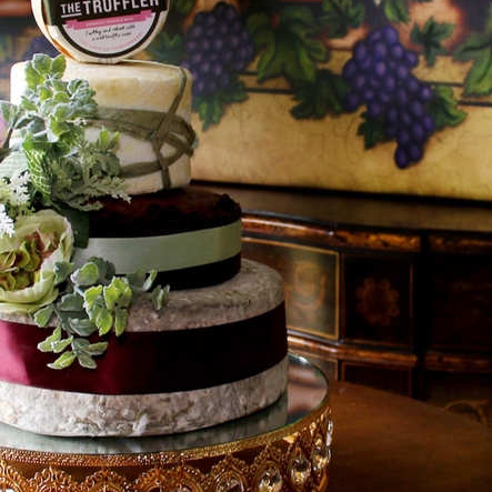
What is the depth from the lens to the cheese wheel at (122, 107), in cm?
107.2
